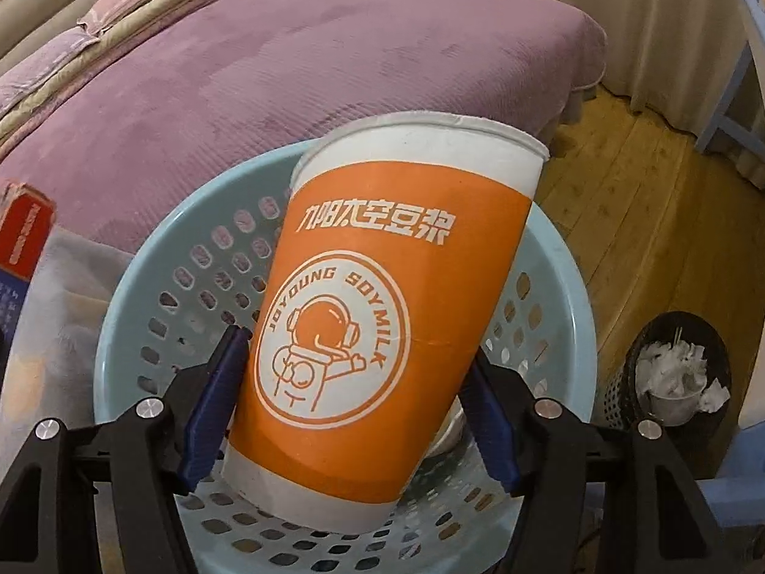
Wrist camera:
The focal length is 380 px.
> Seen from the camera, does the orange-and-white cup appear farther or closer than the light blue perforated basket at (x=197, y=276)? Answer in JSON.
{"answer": "closer"}
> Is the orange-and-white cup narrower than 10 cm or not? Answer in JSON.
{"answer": true}
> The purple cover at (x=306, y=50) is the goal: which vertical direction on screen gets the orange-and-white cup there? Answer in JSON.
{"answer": "up"}
